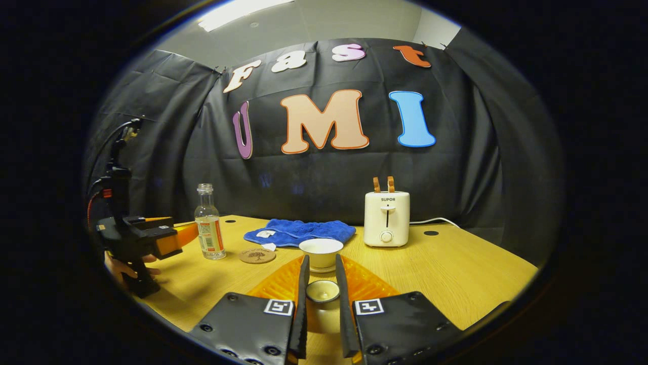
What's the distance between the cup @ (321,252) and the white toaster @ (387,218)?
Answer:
20.5 cm
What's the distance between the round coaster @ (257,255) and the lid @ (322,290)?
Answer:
32.0 cm
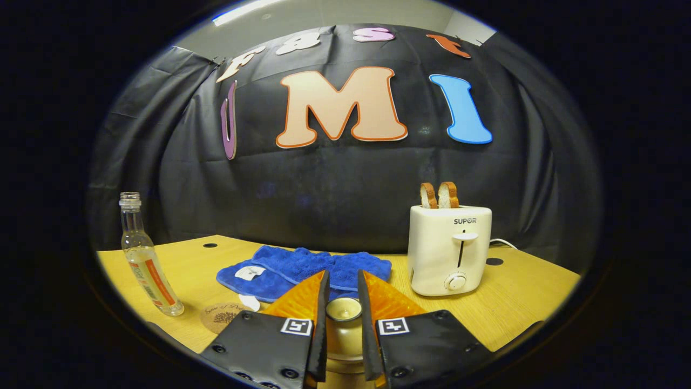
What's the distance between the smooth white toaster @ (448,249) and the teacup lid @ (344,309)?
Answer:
19.2 cm
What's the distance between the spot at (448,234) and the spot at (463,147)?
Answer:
34.1 cm
